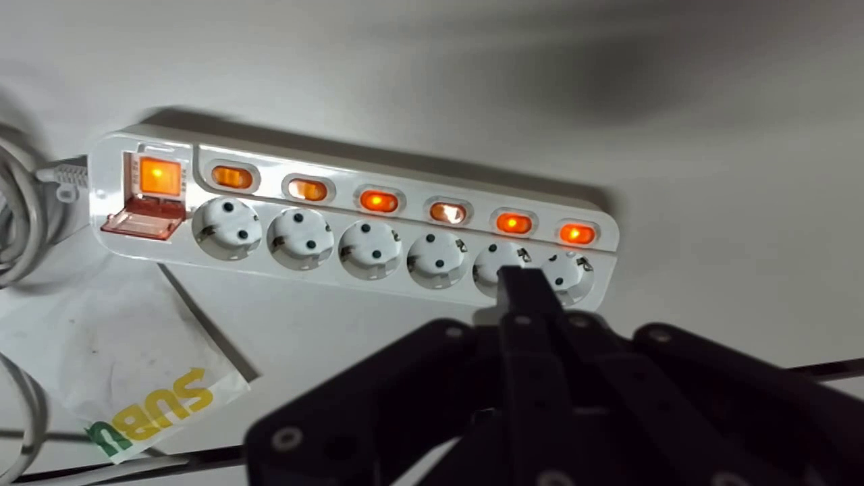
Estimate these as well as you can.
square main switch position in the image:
(160, 175)
